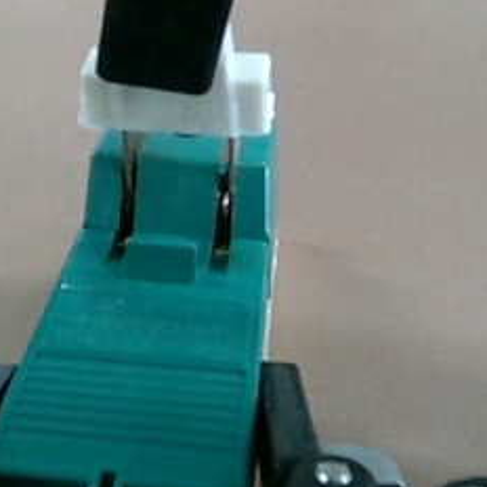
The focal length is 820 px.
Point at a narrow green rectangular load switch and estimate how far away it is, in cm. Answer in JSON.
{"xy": [118, 469], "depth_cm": 12.5}
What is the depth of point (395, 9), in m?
0.456
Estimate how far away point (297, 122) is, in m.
0.317
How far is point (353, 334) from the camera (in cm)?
20.1
